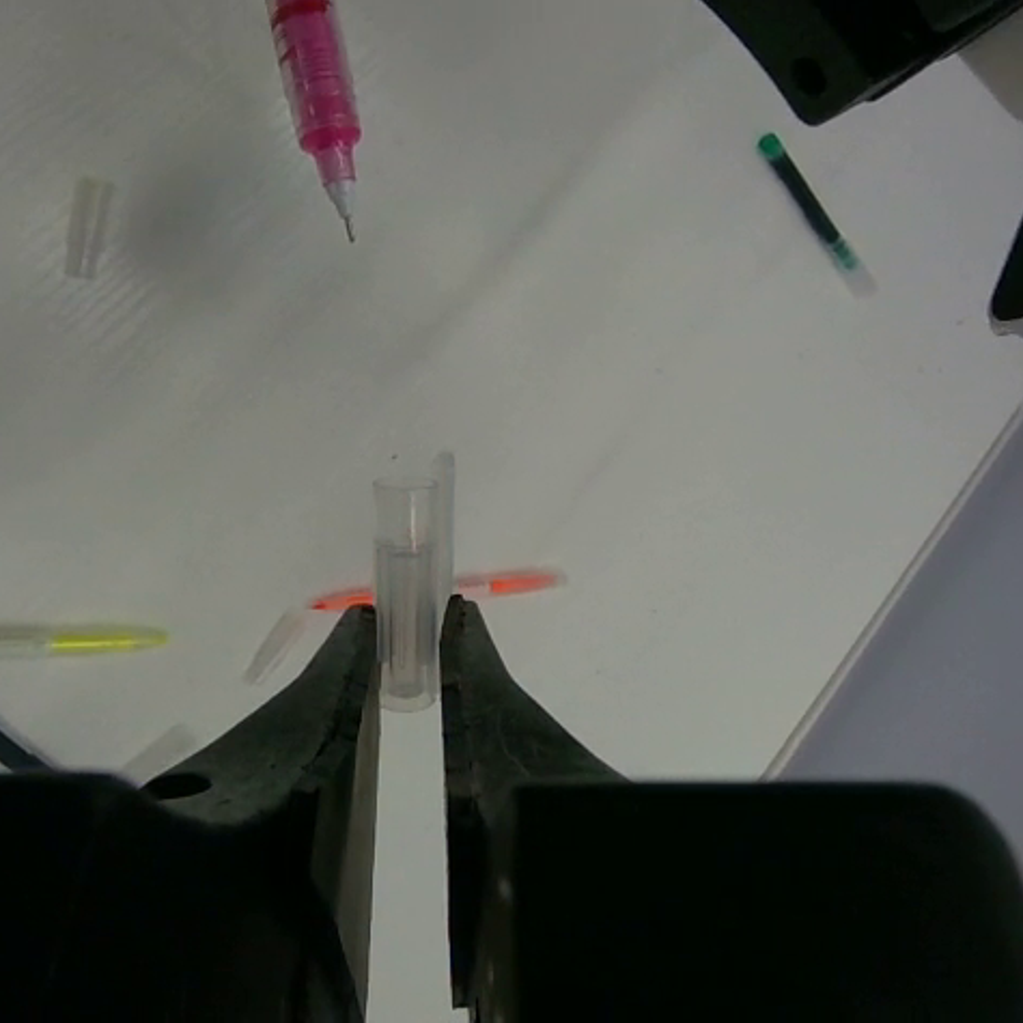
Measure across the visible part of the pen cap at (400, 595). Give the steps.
Physical size ≈ 1.0 cm
Edge pixels: (375, 596), (435, 595)
Apparent size = √((435 - 375)² + (596 - 595)²) = 60 px
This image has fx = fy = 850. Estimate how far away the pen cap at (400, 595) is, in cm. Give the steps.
Depth = focal length · physical size / apparent size = 850 · 1.0 / 60 = 14.2 cm
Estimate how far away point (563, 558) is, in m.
0.453
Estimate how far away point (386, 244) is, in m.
0.356
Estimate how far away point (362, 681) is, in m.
0.106
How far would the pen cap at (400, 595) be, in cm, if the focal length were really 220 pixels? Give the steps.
Depth = focal length · physical size / apparent size = 220 · 1.0 / 60 = 3.7 cm
